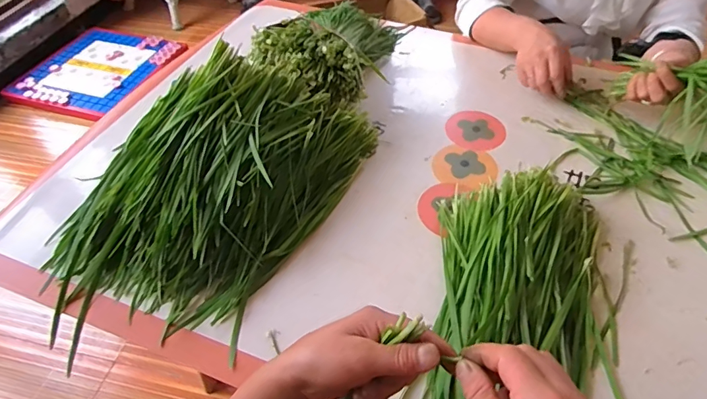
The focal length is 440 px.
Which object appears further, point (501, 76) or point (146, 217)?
point (501, 76)

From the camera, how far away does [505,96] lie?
77.9 centimetres

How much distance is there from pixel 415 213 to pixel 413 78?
31.8cm

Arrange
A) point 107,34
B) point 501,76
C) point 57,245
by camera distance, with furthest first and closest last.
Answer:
point 107,34 > point 501,76 > point 57,245

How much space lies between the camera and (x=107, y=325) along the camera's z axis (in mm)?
500

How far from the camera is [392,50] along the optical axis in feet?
2.866

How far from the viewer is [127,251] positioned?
527mm

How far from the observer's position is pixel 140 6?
250.1 centimetres

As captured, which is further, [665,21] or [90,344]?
[90,344]

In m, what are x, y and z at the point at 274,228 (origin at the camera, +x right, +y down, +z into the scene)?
(-0.099, 0.036, 0.551)

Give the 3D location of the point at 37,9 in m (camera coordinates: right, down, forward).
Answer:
(-1.378, -0.826, 1.934)

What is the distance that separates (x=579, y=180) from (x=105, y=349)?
3.919ft

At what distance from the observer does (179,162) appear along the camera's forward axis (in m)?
0.548

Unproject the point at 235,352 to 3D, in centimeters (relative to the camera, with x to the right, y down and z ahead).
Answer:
(-12.5, 16.2, 47.0)

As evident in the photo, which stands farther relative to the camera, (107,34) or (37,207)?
(107,34)

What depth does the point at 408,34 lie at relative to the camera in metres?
0.920

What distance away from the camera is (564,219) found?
1.793 ft

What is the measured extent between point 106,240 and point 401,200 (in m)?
0.377

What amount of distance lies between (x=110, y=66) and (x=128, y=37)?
34.8cm

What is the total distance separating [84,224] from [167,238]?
12.5cm

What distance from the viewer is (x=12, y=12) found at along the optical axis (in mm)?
1868

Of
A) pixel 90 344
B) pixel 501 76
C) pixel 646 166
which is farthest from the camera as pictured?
pixel 90 344

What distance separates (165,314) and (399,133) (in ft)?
1.383
